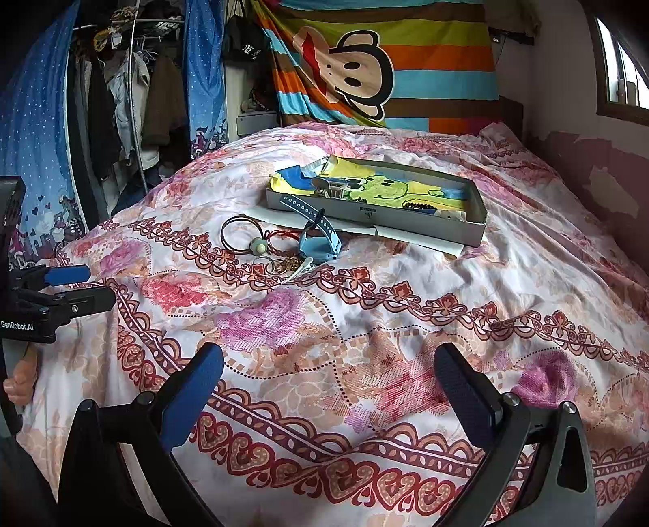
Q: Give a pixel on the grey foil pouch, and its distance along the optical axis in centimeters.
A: Not in frame.
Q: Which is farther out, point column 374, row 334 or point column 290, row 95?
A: point column 290, row 95
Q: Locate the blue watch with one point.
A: column 319, row 243
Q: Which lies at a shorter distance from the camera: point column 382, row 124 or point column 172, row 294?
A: point column 172, row 294
